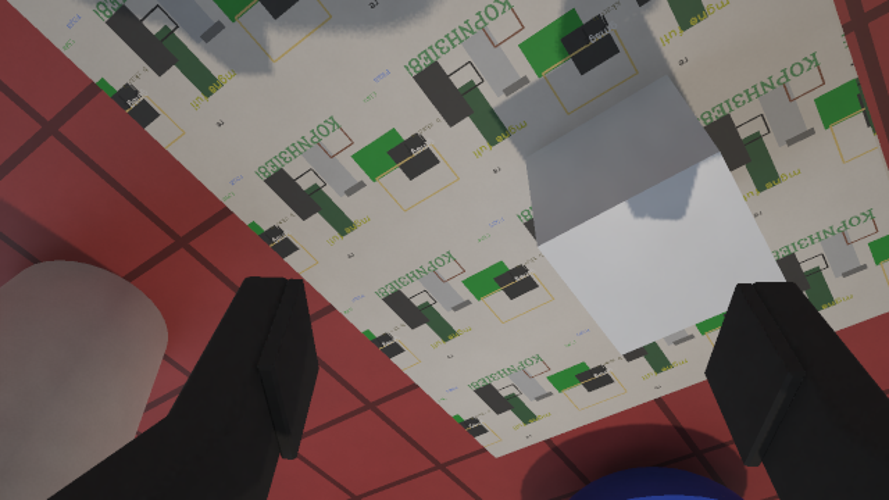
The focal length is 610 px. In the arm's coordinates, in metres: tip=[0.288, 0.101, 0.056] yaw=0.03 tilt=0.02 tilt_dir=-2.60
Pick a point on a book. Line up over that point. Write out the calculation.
Book: at (443, 142)
Spot straight below the gripper: (500, 133)
Gap right in the image ≈ -0.015 m
Gap up in the image ≈ -0.003 m
Image right, in the arm's axes = (cos(yaw), sin(yaw)) = (cos(0.03), sin(0.03)) = (1.000, 0.030)
Image up, in the arm's axes = (-sin(yaw), cos(yaw)) = (-0.030, 1.000)
Move = gap right × image right + gap up × image up = -0.015 × (1.000, 0.030) + (-0.003) × (-0.030, 1.000) = (-0.015, -0.003) m
Target = tip + move = (0.288, 0.101) + (-0.015, -0.003) = (0.273, 0.098) m
Length of the move = √((-0.015)² + (-0.003)²) = 0.015 m
Lined up before moving (within 0.02 m)? 0.015 < 0.02, so yes
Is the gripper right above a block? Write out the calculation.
Block: at (645, 218)
Spot straight below the gripper: (500, 133)
Gap right in the image ≈ 0.029 m
Gap up in the image ≈ 0.001 m
Image right, in the arm's axes = (cos(yaw), sin(yaw)) = (cos(0.03), sin(0.03)) = (1.000, 0.030)
Image up, in the arm's axes = (-sin(yaw), cos(yaw)) = (-0.030, 1.000)
Move = gap right × image right + gap up × image up = 0.029 × (1.000, 0.030) + 0.001 × (-0.030, 1.000) = (0.029, 0.002) m
Target = tip + move = (0.288, 0.101) + (0.029, 0.002) = (0.317, 0.103) m
Length of the move = √(0.029² + 0.002²) = 0.029 m
Lined up (within 0.02 m)? 0.029 ≥ 0.02, so no
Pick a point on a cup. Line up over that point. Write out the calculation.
Cup: at (71, 372)
Spot straight below the gripper: (500, 133)
Gap right in the image ≈ -0.126 m
Gap up in the image ≈ -0.064 m
Image right, in the arm's axes = (cos(yaw), sin(yaw)) = (cos(0.03), sin(0.03)) = (1.000, 0.030)
Image up, in the arm's axes = (-sin(yaw), cos(yaw)) = (-0.030, 1.000)
Move = gap right × image right + gap up × image up = -0.126 × (1.000, 0.030) + (-0.064) × (-0.030, 1.000) = (-0.124, -0.068) m
Target = tip + move = (0.288, 0.101) + (-0.124, -0.068) = (0.164, 0.033) m
Length of the move = √((-0.124)² + (-0.068)²) = 0.141 m
Lined up before moving (within 0.02 m)? 0.141 ≥ 0.02, so no
